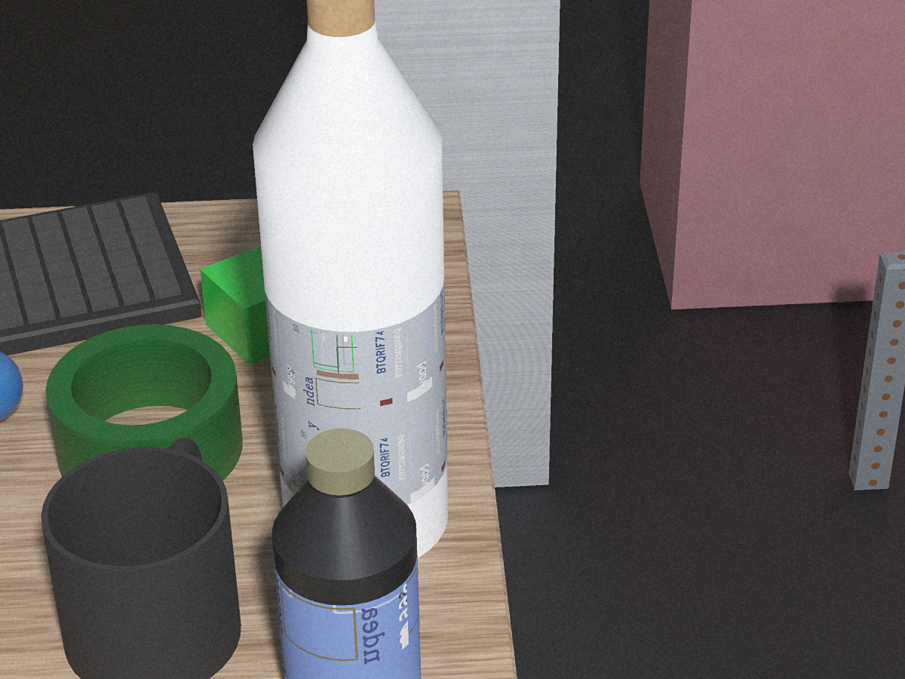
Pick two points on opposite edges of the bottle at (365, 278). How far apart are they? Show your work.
Physical span ≈ 8.6 cm
Endpoints: (264, 280), (443, 277)
Span in pixels = √((443 − 264)² + (280 − 277)²) = 179 px
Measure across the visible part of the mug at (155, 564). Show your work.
Physical span ≈ 8.6 cm
Endpoints: (52, 583), (233, 551)
Span in pixels = √((233 − 52)² + (583 − 551)²) = 184 px
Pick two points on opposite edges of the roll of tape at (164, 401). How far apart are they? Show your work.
Physical span ≈ 10.3 cm
Endpoints: (46, 399), (238, 403)
Span in pixels = √((238 − 46)² + (403 − 399)²) = 192 px
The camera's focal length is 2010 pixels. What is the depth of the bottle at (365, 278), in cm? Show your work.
Distance from the camera = focal length × physical span / span in pixels = 2010 × 8.6 / 179 = 96.6 cm
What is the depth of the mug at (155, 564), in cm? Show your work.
Distance from the camera = focal length × physical span / span in pixels = 2010 × 8.6 / 184 = 93.9 cm
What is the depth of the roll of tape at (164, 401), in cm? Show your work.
Distance from the camera = focal length × physical span / span in pixels = 2010 × 10.3 / 192 = 107.8 cm
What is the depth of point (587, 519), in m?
2.39
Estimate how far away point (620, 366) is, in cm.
262.8
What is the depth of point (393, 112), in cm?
90.2
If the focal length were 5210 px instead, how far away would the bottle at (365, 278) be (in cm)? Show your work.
Distance from the camera = focal length × physical span / span in pixels = 5210 × 8.6 / 179 = 250.3 cm
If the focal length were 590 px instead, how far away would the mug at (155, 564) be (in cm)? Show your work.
Distance from the camera = focal length × physical span / span in pixels = 590 × 8.6 / 184 = 27.6 cm
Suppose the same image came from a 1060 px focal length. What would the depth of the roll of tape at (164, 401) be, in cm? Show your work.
Distance from the camera = focal length × physical span / span in pixels = 1060 × 10.3 / 192 = 56.9 cm
